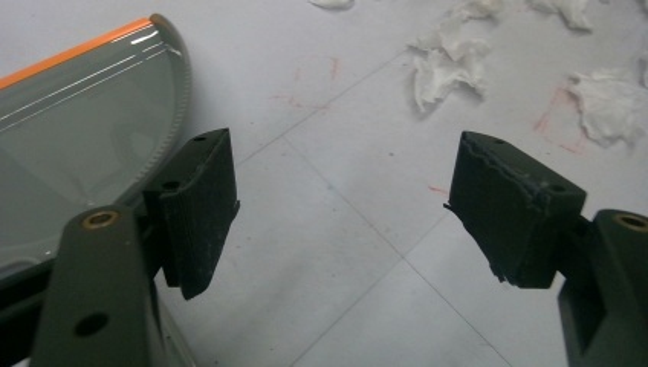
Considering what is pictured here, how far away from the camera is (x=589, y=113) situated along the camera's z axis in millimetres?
193

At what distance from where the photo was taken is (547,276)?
80 millimetres

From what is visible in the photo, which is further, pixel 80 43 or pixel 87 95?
pixel 80 43

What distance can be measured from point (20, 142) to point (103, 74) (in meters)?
0.059

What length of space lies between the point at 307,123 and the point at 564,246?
0.142m

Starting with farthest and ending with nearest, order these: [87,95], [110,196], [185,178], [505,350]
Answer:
[87,95]
[110,196]
[505,350]
[185,178]

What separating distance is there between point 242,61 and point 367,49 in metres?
0.083

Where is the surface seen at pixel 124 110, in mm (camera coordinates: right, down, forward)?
(-116, -42, 193)

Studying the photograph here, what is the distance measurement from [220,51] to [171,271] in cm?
17.9

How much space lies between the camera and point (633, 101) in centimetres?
19.7

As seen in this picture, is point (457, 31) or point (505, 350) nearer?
point (505, 350)

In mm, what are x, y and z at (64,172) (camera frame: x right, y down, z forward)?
(-137, -6, 174)

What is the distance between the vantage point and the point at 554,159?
0.589ft

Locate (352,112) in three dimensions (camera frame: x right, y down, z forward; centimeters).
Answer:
(1.8, -4.2, 19.5)

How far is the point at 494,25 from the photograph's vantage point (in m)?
0.229

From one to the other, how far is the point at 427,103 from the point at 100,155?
188mm

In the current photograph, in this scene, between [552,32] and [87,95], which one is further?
[552,32]

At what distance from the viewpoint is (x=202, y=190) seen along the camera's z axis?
81 millimetres

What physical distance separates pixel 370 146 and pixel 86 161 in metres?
0.155

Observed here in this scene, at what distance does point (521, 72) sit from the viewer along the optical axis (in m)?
0.209

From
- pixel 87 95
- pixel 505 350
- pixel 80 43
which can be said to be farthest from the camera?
pixel 80 43

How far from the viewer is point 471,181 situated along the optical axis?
0.096 metres

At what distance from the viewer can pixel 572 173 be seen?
17.6 cm
